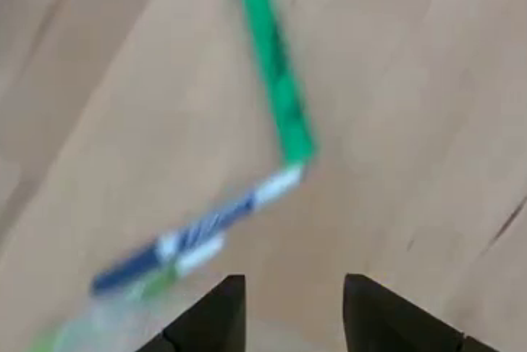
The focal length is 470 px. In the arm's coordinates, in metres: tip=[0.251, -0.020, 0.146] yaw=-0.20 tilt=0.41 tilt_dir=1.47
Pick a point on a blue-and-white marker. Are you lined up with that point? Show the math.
Blue-and-white marker: at (190, 238)
Spot straight below the gripper: (268, 262)
Offset right in the image ≈ -0.047 m
Offset up in the image ≈ 0.015 m
Image right, in the arm's axes = (cos(yaw), sin(yaw)) = (cos(-0.20), sin(-0.20)) = (0.980, -0.199)
Image up, in the arm's axes = (-sin(yaw), cos(yaw)) = (0.199, 0.980)
Move = offset right × image right + offset up × image up = -0.047 × (0.980, -0.199) + 0.015 × (0.199, 0.980) = (-0.043, 0.024) m
Target = tip + move = (0.251, -0.020) + (-0.043, 0.024) = (0.208, 0.004) m
Length of the move = √((-0.043)² + 0.024²) = 0.049 m
Lined up (within 0.02 m)? 0.049 ≥ 0.02, so no
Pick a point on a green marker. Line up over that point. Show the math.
Green marker: at (272, 60)
Spot straight below the gripper: (268, 262)
Offset right in the image ≈ 0.003 m
Offset up in the image ≈ 0.116 m
Image right, in the arm's axes = (cos(yaw), sin(yaw)) = (cos(-0.20), sin(-0.20)) = (0.980, -0.199)
Image up, in the arm's axes = (-sin(yaw), cos(yaw)) = (0.199, 0.980)
Move = offset right × image right + offset up × image up = 0.003 × (0.980, -0.199) + 0.116 × (0.199, 0.980) = (0.026, 0.113) m
Target = tip + move = (0.251, -0.020) + (0.026, 0.113) = (0.277, 0.093) m
Length of the move = √(0.026² + 0.113²) = 0.116 m
Lined up already (within 0.02 m)? 0.116 ≥ 0.02, so no
